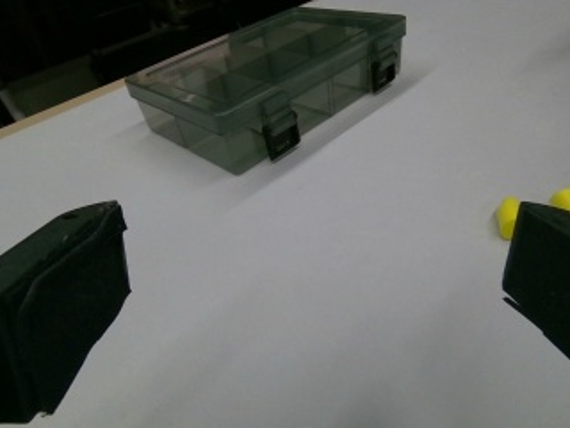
1. which is nearer, point (460, 243) or point (565, 225)
point (565, 225)
2. Along the viewing direction, how far away is point (32, 202)? Roughly is fine.
28 centimeters
3. Which is the more distant of point (273, 320) and point (358, 216)?
point (358, 216)
4. Which of the two, point (421, 161) or point (565, 330), is further from the camera?
point (421, 161)
5. how far is it point (421, 161) to point (565, 330)
Roughly is fine.
18 centimeters
